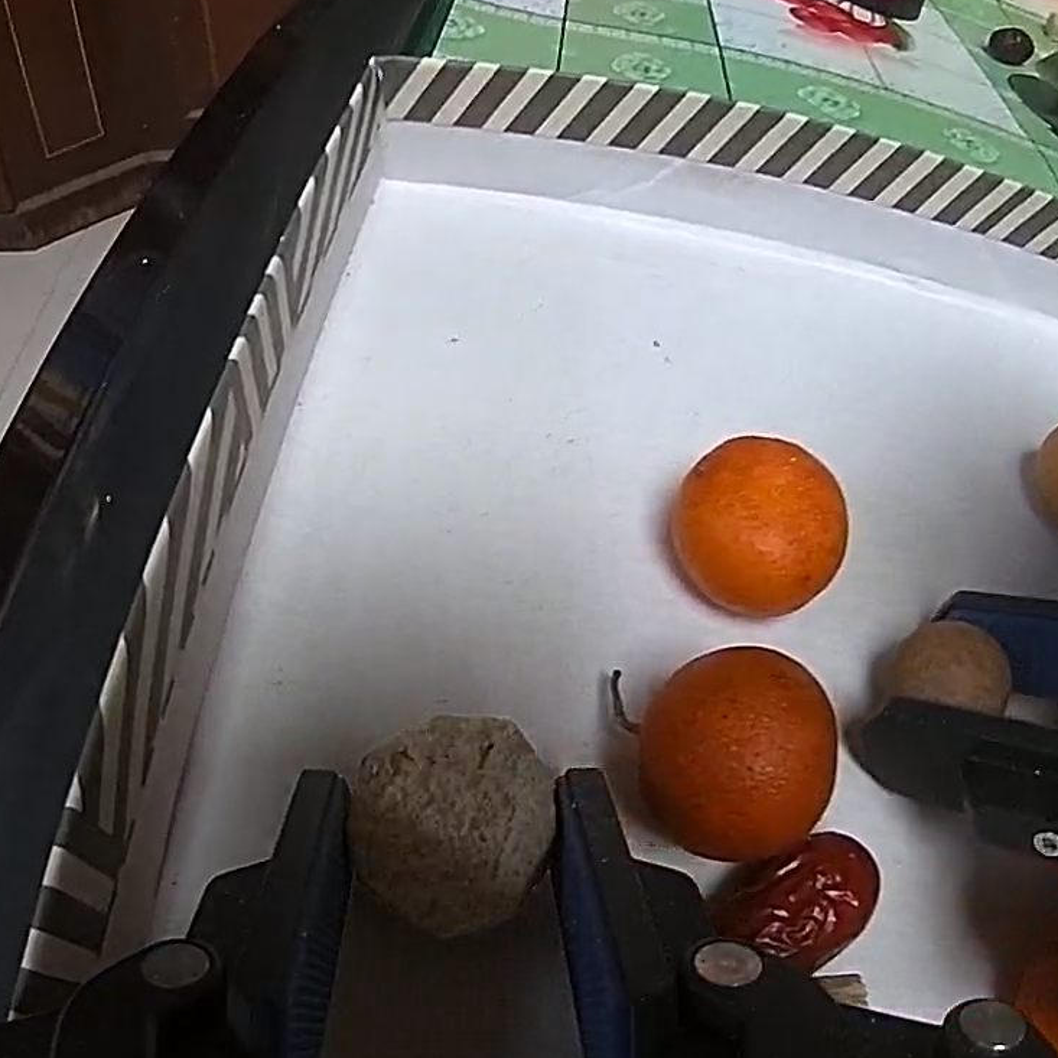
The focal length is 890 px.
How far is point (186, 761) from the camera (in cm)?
13.2
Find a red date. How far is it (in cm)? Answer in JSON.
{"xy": [807, 899], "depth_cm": 11.3}
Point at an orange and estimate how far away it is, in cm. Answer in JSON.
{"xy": [759, 523], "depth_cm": 13.7}
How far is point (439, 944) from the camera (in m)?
0.122
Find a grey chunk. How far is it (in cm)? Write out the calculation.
Position in the image: (455, 803)
Endpoints: (450, 718), (450, 936)
Apparent span = 936 - 718 = 218 px
True span ≈ 2.9 cm
Distance = focal length * true span / apparent span = 890 * 2.9 / 218 = 11.8 cm
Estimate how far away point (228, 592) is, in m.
0.146
